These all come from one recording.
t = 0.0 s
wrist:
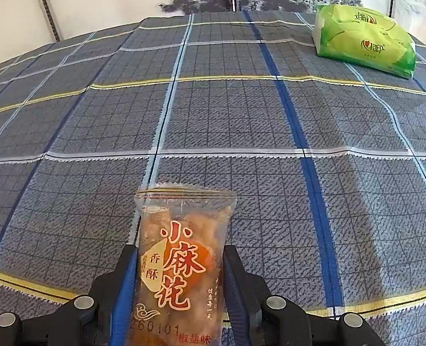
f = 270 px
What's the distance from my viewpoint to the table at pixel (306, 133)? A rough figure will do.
19 cm.
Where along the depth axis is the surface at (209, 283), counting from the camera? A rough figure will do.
10 cm.
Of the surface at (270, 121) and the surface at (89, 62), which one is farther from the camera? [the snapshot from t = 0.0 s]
The surface at (89, 62).
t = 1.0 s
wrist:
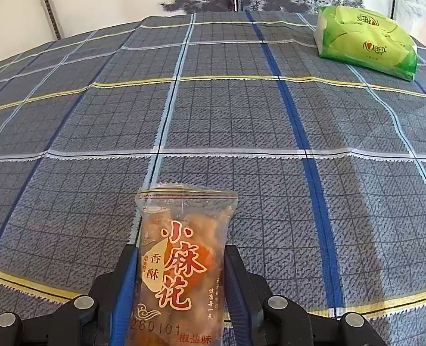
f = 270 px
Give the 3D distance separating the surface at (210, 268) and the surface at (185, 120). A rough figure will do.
13 cm.
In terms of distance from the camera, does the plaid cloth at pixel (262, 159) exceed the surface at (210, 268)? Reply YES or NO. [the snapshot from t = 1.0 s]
YES.
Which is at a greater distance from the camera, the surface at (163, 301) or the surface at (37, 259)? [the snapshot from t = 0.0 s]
The surface at (37, 259).
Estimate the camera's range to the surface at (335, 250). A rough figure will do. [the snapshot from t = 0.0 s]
13 cm.
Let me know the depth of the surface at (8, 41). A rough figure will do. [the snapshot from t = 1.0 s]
57 cm.
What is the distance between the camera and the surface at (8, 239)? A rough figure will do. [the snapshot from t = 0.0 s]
14 cm.
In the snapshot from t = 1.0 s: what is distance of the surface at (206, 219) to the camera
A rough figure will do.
12 cm.
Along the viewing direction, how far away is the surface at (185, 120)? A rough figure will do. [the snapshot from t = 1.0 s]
21 cm.
